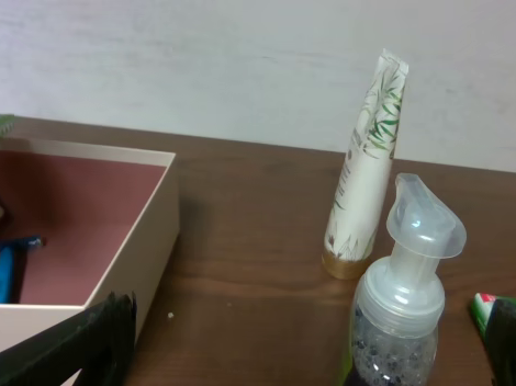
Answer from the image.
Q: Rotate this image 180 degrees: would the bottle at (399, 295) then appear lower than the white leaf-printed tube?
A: no
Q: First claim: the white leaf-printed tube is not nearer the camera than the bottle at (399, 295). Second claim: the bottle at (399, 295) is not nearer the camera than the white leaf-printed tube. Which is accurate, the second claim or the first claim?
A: the first claim
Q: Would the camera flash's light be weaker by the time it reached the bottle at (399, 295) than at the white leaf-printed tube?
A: no
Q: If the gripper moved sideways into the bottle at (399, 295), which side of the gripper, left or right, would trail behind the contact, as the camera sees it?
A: left
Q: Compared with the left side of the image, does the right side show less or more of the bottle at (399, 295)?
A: more
